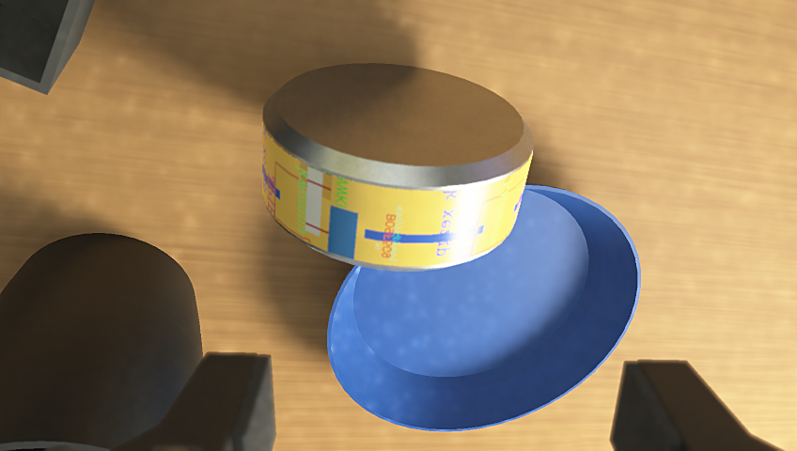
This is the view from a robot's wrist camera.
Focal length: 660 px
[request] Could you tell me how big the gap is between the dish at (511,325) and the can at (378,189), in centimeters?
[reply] approx. 0.5 cm
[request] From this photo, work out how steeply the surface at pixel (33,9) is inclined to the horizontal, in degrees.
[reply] approx. 0°
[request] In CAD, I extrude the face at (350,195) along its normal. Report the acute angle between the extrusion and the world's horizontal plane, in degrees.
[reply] approx. 59°
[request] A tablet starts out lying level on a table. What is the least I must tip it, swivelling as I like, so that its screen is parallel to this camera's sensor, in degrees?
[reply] approx. 36°
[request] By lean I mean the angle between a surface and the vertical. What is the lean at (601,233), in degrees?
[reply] approx. 31°
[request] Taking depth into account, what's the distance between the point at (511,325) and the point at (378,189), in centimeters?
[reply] approx. 17.5 cm
